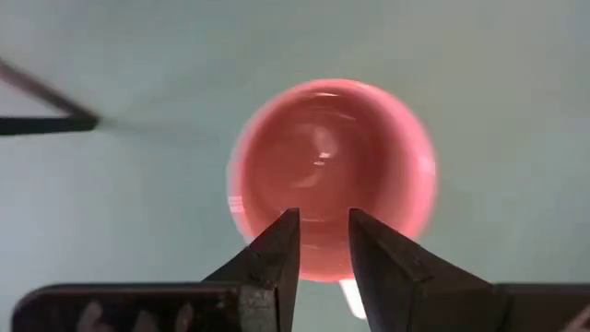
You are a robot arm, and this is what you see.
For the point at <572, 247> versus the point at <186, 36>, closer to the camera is the point at <186, 36>.
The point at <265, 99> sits 8.5 in from the camera.
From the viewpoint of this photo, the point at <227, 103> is 8.4 in away.
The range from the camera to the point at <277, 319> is 2.4 in.
